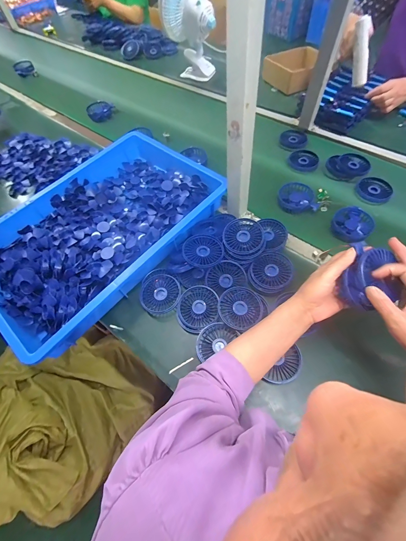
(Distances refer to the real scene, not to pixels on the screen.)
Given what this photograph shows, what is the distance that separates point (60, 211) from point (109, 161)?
205mm

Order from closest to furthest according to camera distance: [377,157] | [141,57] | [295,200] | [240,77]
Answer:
[240,77], [295,200], [377,157], [141,57]

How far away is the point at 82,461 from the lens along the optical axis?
85.4 cm

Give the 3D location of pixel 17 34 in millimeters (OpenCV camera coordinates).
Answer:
(-1027, -1313, 1379)

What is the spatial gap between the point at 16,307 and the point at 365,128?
1069 mm

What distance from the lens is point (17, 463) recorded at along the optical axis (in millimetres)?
774

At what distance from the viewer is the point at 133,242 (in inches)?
22.52

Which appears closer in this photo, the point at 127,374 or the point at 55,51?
the point at 127,374

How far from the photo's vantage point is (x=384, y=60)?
34.49 inches

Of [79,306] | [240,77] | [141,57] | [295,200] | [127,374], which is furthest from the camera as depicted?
[141,57]

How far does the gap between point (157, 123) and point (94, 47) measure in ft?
2.56

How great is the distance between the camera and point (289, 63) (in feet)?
3.29

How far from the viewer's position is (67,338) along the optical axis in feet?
1.55

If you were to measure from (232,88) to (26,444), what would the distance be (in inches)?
45.02

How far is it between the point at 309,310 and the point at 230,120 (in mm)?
361

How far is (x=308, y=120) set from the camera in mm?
781

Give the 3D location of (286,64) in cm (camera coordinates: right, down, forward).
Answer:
(33.8, -83.1, 100.1)

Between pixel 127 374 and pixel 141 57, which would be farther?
pixel 141 57

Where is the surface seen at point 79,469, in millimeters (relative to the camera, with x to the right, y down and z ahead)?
(-420, 675, 843)

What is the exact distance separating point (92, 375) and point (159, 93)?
1.23 meters

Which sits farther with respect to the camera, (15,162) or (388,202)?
(15,162)

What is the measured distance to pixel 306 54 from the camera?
1.00 m

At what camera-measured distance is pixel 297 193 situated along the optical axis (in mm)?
639
